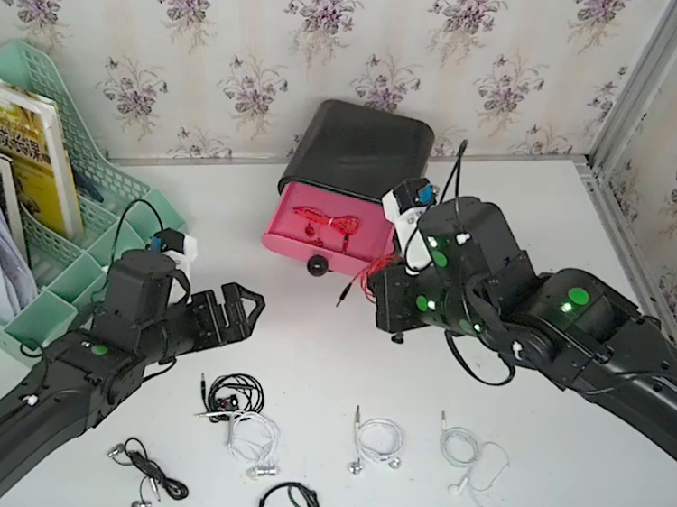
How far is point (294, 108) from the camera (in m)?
1.186
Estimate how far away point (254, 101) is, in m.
1.178
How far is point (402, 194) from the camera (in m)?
0.648
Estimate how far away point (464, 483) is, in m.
0.851
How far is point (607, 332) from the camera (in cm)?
49.3
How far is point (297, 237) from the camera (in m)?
0.944
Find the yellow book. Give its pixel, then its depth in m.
(24, 126), 0.933 m
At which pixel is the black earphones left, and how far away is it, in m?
(133, 451), 0.879 m
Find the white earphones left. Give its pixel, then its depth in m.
(253, 438), 0.897 m
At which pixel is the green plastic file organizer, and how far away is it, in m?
(117, 226), 1.027 m
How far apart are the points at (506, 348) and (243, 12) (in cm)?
72.5
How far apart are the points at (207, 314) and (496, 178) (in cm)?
71.4
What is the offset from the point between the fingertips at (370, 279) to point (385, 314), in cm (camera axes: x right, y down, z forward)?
-0.3, 2.5, -10.9
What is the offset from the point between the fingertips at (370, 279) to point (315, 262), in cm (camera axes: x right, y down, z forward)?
-5.0, -1.0, 16.6
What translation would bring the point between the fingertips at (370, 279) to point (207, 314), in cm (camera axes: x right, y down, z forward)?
-18.5, 3.9, -0.4
